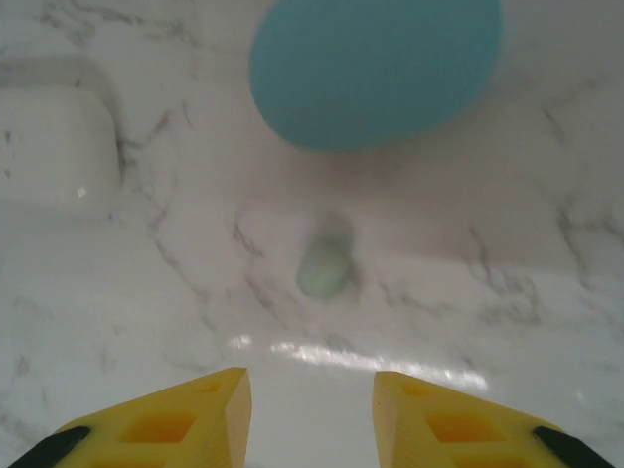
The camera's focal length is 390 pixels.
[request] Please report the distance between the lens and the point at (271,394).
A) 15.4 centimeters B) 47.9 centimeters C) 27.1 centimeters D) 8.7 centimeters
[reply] A) 15.4 centimeters
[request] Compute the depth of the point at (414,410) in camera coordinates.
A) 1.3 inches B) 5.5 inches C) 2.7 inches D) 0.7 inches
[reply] C) 2.7 inches
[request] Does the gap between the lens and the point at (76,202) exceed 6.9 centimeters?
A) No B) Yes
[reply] B) Yes
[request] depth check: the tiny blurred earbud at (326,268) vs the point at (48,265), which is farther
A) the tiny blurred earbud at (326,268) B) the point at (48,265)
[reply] B) the point at (48,265)
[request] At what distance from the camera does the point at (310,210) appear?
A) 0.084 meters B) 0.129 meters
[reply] B) 0.129 meters
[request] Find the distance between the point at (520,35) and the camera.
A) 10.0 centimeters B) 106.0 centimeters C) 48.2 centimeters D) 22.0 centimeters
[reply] A) 10.0 centimeters
